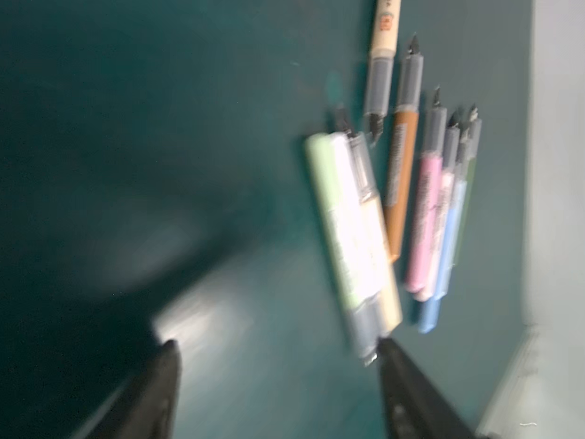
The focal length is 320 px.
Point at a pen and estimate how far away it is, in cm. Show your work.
Pixel: (412, 64)
Edges: (390, 260), (415, 35)
Size in pixels = sqrt((415 - 390)^2 + (260 - 35)^2) = 226 px
True size ≈ 12.4 cm
Depth = focal length * true size / size in pixels = 320 * 12.4 / 226 = 17.6 cm
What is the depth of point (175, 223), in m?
0.102
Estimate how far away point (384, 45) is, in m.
0.159
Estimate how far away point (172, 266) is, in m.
0.102
